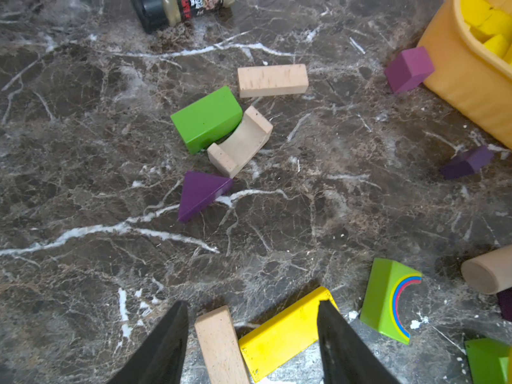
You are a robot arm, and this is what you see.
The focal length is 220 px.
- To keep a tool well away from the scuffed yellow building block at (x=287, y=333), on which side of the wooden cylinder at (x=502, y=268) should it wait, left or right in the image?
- Right
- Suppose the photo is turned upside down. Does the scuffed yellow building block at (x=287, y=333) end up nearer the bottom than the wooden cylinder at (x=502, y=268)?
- No
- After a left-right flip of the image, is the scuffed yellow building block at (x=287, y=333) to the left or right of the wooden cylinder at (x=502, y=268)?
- Right
